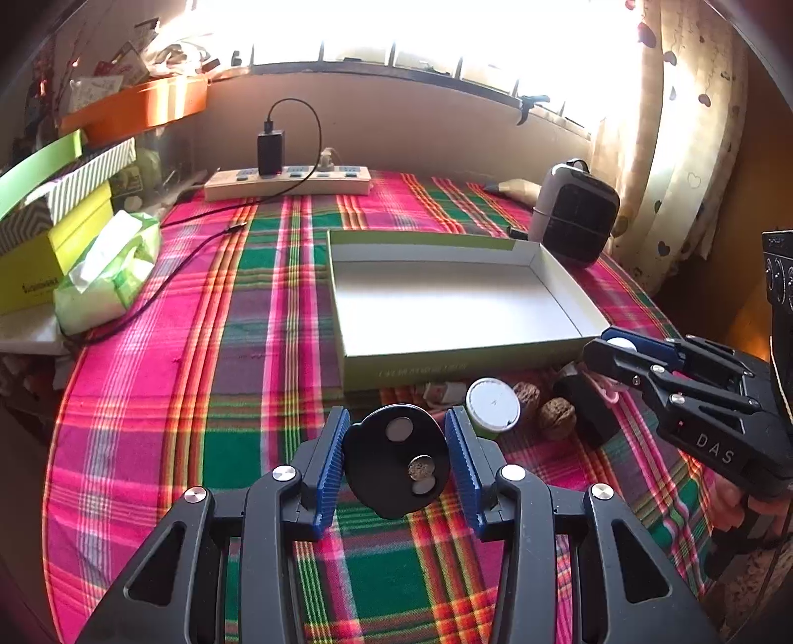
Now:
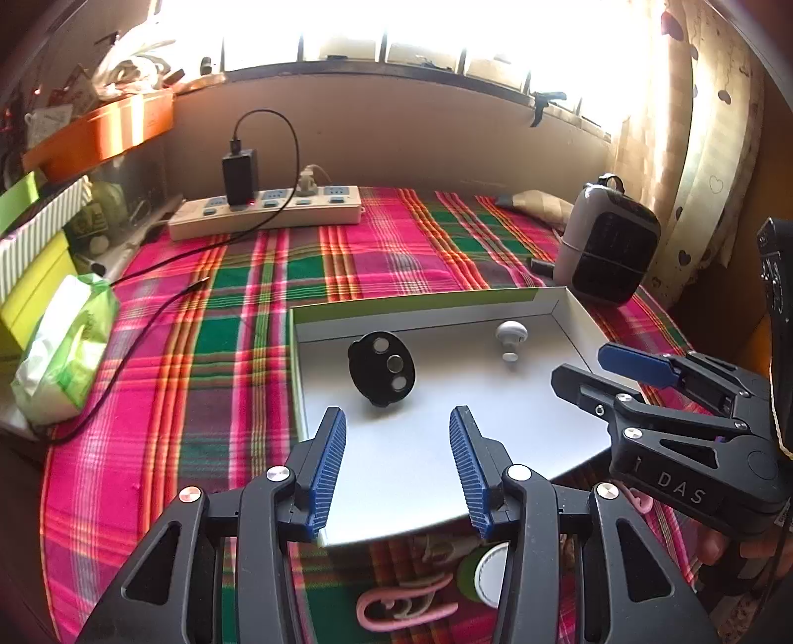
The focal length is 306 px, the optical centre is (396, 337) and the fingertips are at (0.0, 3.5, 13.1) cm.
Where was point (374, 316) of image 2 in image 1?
[390, 245]
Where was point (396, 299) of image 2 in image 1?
[406, 234]
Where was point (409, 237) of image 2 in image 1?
[409, 206]
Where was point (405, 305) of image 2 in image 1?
[413, 239]
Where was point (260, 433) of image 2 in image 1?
[295, 316]
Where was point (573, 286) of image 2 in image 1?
[544, 244]
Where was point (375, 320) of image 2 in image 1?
[391, 249]
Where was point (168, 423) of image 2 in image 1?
[213, 314]
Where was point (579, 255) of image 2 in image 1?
[547, 219]
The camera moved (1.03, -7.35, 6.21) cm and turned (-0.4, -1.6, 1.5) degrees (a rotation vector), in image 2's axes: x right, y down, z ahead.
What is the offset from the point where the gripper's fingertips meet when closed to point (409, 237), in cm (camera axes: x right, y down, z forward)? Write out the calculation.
Same point in image 1: (409, 206)
Lens distortion: too large to triangulate
Depth ≈ 34.7 cm
Right of the camera ≈ 1.5 cm
Down from the camera ≈ -11.8 cm
Offset = (right, down, depth) - fingertips = (1.5, -11.8, 34.7) - (0.0, 3.5, 13.1) = (1.5, -15.3, 21.6) cm
Between the fingers? no
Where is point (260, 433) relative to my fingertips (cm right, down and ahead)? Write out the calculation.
Same point in image 1: (295, 316)
Lens distortion: too large to triangulate
Depth ≈ 16.6 cm
Right of the camera ≈ -8.2 cm
Down from the camera ≈ 5.8 cm
Offset = (right, down, depth) - fingertips = (-8.2, 5.8, 16.6) - (0.0, 3.5, 13.1) = (-8.2, 2.3, 3.5) cm
Between the fingers? no
